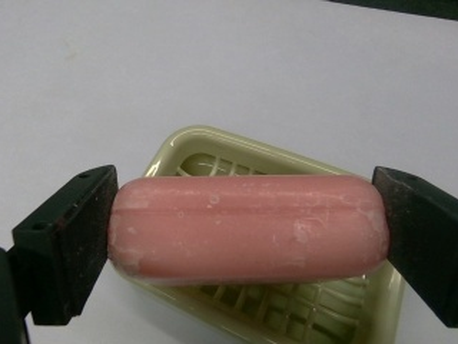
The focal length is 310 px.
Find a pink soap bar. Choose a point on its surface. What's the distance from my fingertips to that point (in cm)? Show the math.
Where the fingertips would meet: at (241, 189), depth ≈ 11.2 cm
Pink soap bar: at (254, 228), depth ≈ 8.0 cm
Ahead = object depth - fingertip depth = 8.0 - 11.2 = -3.2 cm
Right of the fingertips ≈ 0.1 cm
Down from the fingertips ≈ 0.8 cm
Straight-line distance = √(ahead² + right² + down²) = √((-3.2)² + 0.1² + 0.8²) = 3.3 cm
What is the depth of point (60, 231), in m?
0.064
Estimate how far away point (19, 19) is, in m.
0.283
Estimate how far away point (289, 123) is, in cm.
20.1
